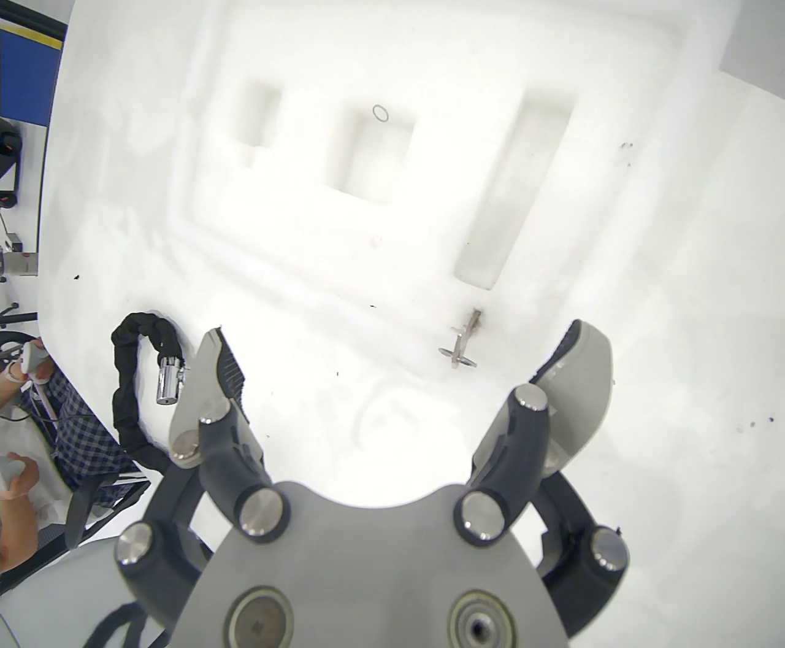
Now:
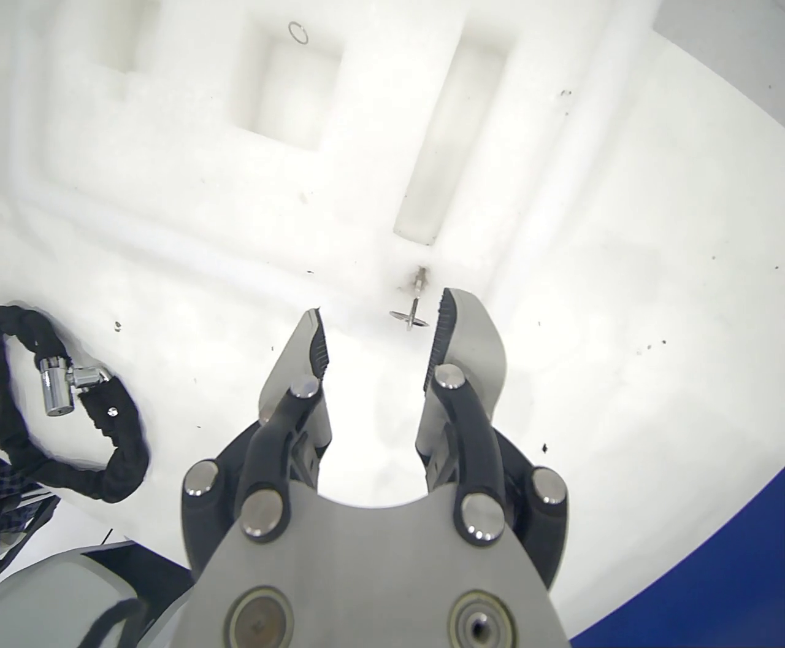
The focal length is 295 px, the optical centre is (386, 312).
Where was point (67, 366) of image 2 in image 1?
[180, 365]
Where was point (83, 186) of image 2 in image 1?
[215, 228]
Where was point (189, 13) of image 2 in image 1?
[301, 100]
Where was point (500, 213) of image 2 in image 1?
[558, 260]
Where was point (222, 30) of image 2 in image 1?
[324, 112]
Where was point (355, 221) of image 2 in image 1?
[416, 264]
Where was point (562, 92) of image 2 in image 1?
[623, 145]
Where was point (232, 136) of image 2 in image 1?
[324, 193]
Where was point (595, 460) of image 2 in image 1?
[678, 557]
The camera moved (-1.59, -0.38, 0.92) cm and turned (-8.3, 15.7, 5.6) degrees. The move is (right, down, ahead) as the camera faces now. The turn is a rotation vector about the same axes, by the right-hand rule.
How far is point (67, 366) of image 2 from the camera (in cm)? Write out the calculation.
Same point in image 1: (180, 365)
Lens distortion: too large to triangulate
Depth by eye ~ 22.7 cm
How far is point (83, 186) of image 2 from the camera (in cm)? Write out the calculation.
Same point in image 1: (215, 228)
Lens distortion: too large to triangulate
Depth by eye ~ 15.7 cm
